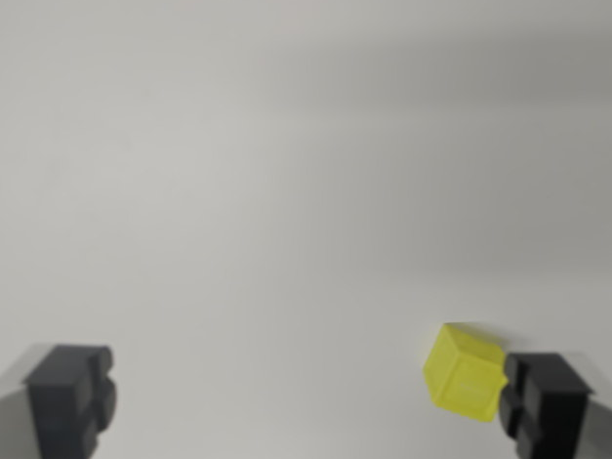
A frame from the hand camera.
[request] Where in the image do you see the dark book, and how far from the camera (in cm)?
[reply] This photo doesn't show any dark book.
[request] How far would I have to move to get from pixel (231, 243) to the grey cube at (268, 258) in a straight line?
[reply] I can't tell, because I don't see any grey cube.
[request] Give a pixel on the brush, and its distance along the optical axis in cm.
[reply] There isn't a brush in this view.
[request] How far does the camera sit from the yellow cube?
[reply] Roughly 42.2 centimetres
